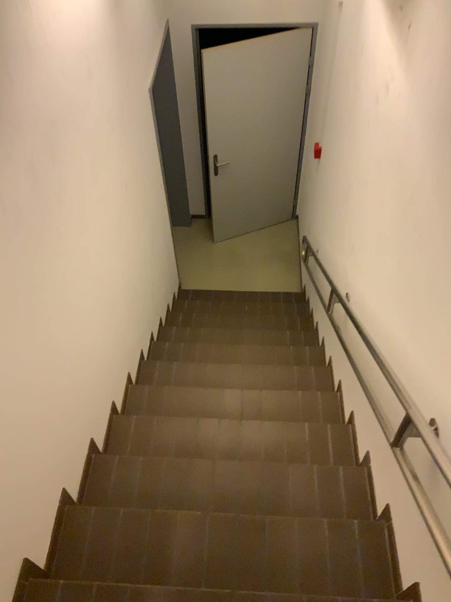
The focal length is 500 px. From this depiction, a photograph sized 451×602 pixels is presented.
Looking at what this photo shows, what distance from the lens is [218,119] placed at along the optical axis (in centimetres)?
420

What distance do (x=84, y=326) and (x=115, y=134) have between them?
102cm

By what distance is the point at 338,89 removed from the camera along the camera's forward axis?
3.01 m

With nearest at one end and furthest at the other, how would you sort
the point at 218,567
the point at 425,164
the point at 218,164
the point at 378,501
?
the point at 425,164, the point at 218,567, the point at 378,501, the point at 218,164

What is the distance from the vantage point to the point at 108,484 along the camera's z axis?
6.73 ft

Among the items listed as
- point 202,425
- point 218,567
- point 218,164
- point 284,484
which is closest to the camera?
point 218,567

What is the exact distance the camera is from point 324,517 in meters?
1.91

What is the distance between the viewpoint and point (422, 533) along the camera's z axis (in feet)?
4.48

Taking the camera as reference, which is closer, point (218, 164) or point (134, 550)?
point (134, 550)

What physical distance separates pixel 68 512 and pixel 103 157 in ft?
4.89

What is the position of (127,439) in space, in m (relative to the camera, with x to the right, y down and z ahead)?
(-0.46, 0.69, 2.36)

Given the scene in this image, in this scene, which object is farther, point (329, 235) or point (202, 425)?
point (329, 235)

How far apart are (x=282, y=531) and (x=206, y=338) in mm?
1903

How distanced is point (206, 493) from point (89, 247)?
1126mm

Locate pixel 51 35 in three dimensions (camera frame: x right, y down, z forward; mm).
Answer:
(-582, -873, 1678)

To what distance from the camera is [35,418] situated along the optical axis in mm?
1581

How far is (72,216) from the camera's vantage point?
1.88m

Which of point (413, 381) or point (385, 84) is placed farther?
point (385, 84)

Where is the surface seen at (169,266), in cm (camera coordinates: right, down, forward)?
(-47, -25, 427)

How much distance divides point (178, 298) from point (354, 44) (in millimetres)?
2607

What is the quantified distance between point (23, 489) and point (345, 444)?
1483 mm

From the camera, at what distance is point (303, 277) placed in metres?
4.64

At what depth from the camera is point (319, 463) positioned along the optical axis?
7.37 feet
